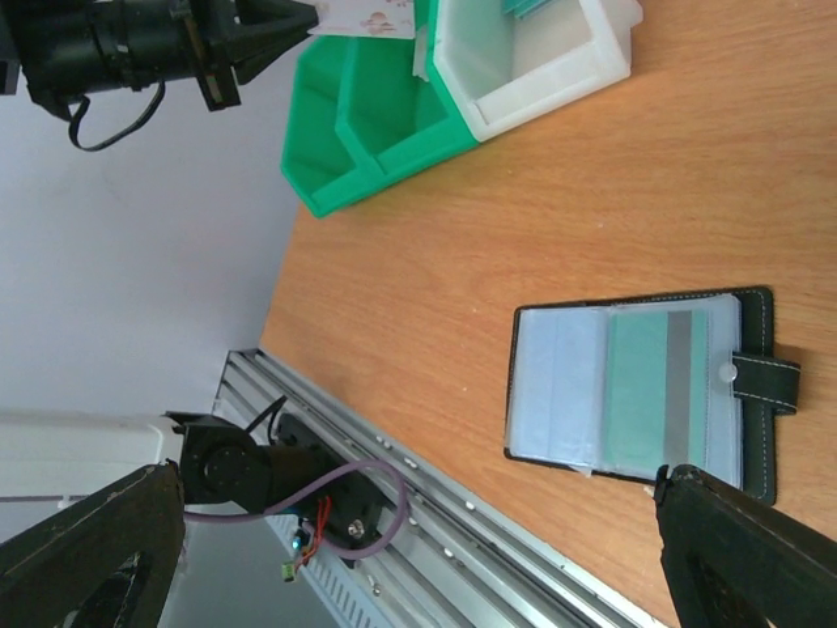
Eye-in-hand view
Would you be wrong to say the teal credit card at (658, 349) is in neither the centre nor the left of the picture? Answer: No
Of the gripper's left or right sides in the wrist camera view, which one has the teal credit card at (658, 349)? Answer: Right
